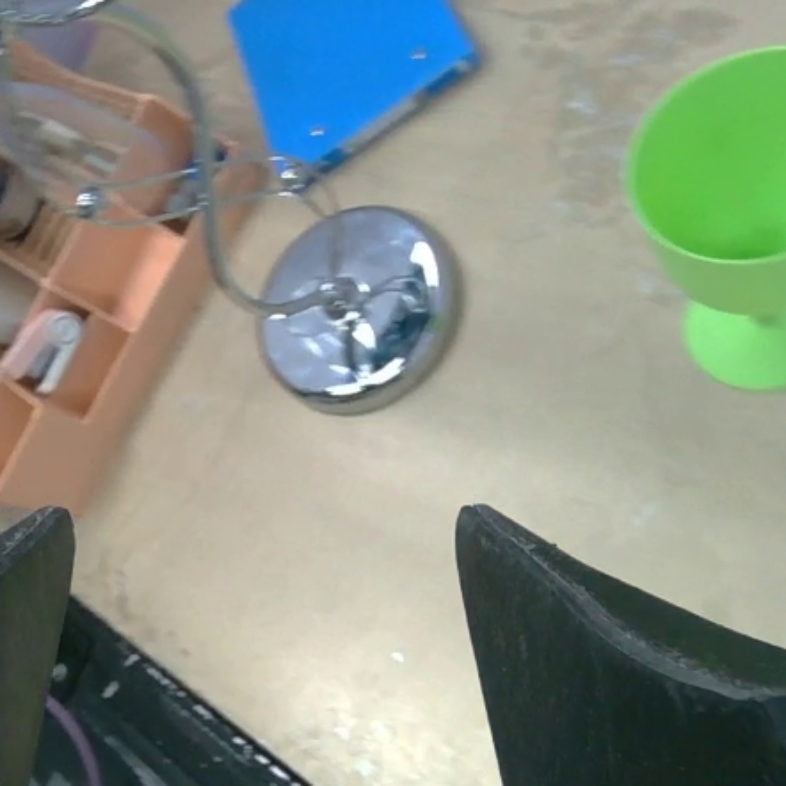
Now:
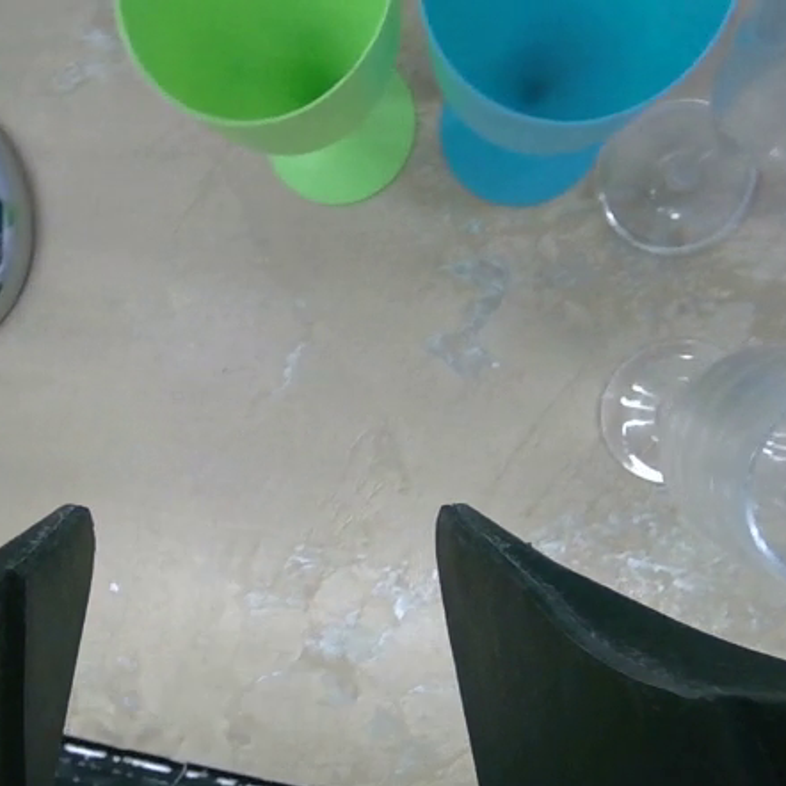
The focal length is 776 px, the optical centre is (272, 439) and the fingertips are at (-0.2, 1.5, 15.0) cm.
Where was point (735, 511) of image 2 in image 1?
out of view
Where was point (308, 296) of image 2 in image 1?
[681, 459]
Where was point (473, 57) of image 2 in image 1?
out of view
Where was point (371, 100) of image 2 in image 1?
out of view
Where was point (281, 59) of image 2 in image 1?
[737, 233]
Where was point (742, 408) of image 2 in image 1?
out of view
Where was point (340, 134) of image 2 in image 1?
[774, 310]
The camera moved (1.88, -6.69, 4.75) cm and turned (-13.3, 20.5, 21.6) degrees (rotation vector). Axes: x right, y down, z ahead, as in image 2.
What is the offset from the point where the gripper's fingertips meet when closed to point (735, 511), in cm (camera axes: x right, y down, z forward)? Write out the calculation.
Match in image 1: out of view, so can't triangulate
Estimated depth ≈ 19.6 cm
Right of the camera = (x − centre x) × depth / focal length = (735 − 272) × 19.6 / 776 = 11.7 cm
Down from the camera = (y − centre y) × depth / focal length = (511 − 439) × 19.6 / 776 = 1.8 cm
Offset = (right, down, depth) − fingertips = (11.7, 1.8, 19.6) − (-0.2, 1.5, 15.0) = (11.9, 0.3, 4.6) cm
Between the fingers? no
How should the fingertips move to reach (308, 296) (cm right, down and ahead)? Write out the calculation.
Match in image 1: (681, 459)
Lens distortion: small
Without the rotation = (681, 459) rotated by (13.3, -20.5, -21.6) degrees = (333, 193)
Parallax in y = 193 − 296 = -103 px
Pixels from centre = 193 − 439 = -246 px
Depth = (focal length × move down − pixels from centre × move ahead) / parallax = (776 × (-6.69) − (-246) × 4.75) / (-103) = (-5191.44 − (-1168.5)) / (-103) = -4022.94 / (-103) = 39.1 cm
Right of the camera = (x − centre x) × depth / focal length = (308 − 272) × 39.1 / 776 = 1.8 cm
Down from the camera = (y − centre y) × depth / focal length = (296 − 439) × 39.1 / 776 = -7.2 cm
Offset = (right, down, depth) − fingertips = (1.8, -7.2, 39.1) − (-0.2, 1.5, 15.0) = (2.0, -8.7, 24.1) cm
Between the fingers? no
